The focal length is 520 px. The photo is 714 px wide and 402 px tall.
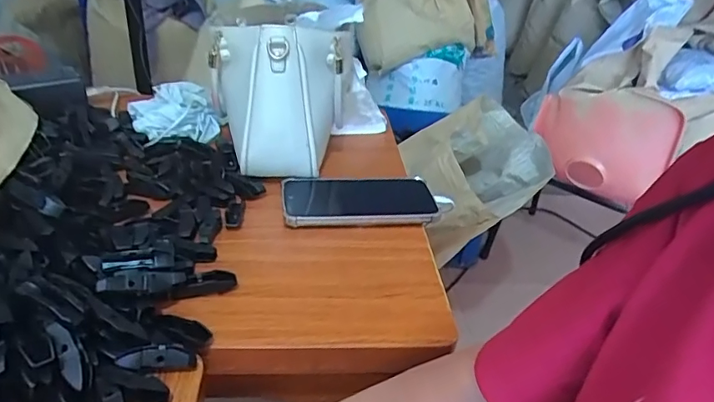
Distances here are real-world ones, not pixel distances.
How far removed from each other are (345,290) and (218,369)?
0.411ft

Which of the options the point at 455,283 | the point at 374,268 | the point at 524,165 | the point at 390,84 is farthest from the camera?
the point at 390,84

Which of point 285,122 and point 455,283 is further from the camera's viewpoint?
point 455,283

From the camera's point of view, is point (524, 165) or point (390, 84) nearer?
point (524, 165)

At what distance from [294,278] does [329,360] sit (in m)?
0.087

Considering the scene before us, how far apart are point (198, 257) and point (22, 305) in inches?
6.11

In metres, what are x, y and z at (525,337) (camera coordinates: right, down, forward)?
(0.098, 0.079, 0.300)

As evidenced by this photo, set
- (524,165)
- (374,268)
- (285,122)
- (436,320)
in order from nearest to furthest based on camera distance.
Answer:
(436,320) → (374,268) → (285,122) → (524,165)

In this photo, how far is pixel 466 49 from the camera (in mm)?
1644

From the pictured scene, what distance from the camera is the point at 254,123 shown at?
563 mm

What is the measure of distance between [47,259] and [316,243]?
0.755 ft

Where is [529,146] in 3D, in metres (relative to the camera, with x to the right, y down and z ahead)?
(0.334, -0.106, 1.001)

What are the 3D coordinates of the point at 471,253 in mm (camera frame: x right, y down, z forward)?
(322, 149, 1451)

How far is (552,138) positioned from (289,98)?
823 millimetres

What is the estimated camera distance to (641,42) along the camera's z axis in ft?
5.805

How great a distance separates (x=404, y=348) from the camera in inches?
16.41

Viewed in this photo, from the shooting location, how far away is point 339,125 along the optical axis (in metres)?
0.661

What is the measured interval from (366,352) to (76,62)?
7.180 ft

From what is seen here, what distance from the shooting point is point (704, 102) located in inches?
68.65

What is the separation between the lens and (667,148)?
1075mm

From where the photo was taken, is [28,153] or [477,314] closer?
[28,153]

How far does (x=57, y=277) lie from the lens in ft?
1.311

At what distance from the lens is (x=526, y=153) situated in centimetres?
100.8
